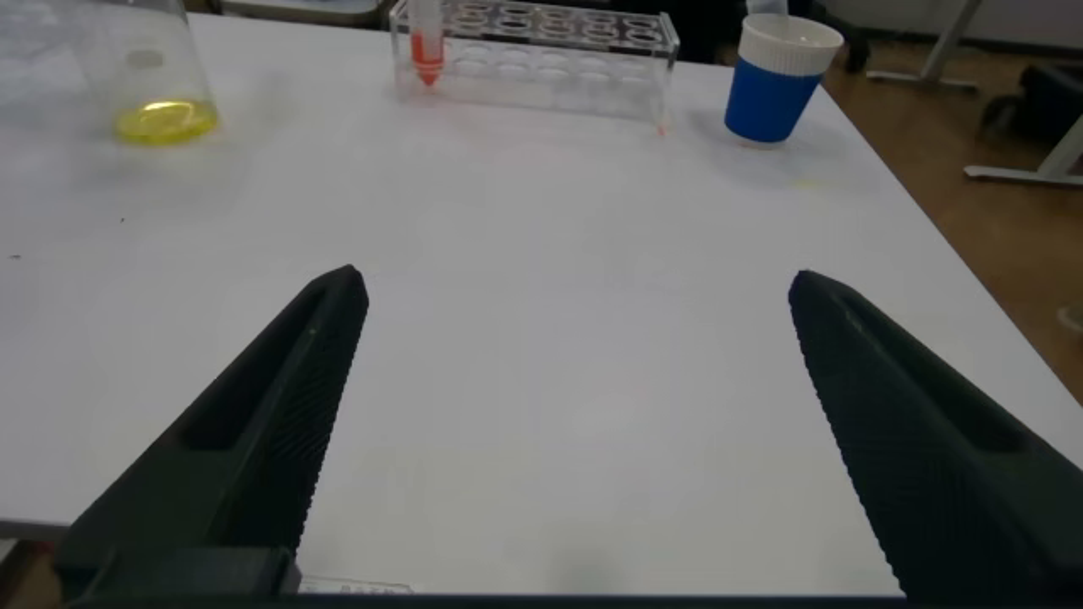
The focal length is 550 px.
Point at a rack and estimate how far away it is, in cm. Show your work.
Location: (542, 41)
Endpoints: (390, 32), (671, 75)
Span in the image = √((671 - 390)² + (75 - 32)²) = 284 px
Real span ≈ 24.9 cm
Depth = focal length × real span / span in the image = 550 × 24.9 / 284 = 48.2 cm
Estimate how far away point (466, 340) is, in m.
0.298
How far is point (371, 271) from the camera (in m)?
0.331
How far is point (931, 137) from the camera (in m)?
2.241
